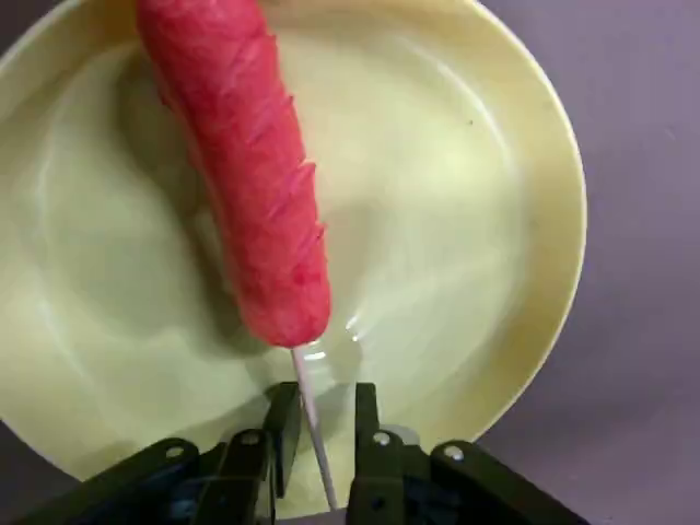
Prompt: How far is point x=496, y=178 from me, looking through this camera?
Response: 13.3 cm.

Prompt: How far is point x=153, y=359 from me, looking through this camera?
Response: 13.8 cm.

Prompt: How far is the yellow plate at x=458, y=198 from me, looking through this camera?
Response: 13.6 cm.

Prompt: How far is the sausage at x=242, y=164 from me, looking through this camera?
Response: 9.3 cm.

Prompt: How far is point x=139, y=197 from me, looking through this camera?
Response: 11.7 cm.

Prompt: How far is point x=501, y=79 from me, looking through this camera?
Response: 11.4 cm.

